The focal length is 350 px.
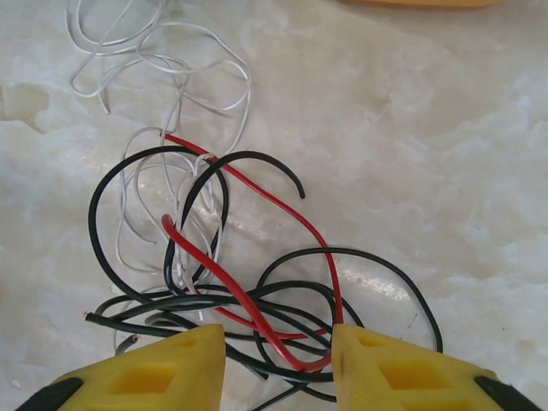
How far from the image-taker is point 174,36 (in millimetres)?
213

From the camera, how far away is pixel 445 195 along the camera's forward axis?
0.207 meters

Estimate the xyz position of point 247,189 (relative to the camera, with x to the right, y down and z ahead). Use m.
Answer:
(-0.016, -0.009, 0.208)

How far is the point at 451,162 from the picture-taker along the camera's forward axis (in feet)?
0.681

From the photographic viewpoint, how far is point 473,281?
20.4cm

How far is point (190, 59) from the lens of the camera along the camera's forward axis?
213 millimetres

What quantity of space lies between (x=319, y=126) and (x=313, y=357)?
0.136 m

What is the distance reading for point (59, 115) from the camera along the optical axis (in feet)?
0.696

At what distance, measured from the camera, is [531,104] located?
0.683ft

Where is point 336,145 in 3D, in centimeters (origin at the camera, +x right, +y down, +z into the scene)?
(3.7, -3.6, 20.9)

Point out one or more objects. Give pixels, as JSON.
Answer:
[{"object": "cables", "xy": [230, 299]}]

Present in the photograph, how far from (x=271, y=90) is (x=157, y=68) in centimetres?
7.1

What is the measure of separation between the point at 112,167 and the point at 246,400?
0.160 m

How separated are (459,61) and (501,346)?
17.2cm

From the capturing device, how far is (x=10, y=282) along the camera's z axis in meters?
0.208
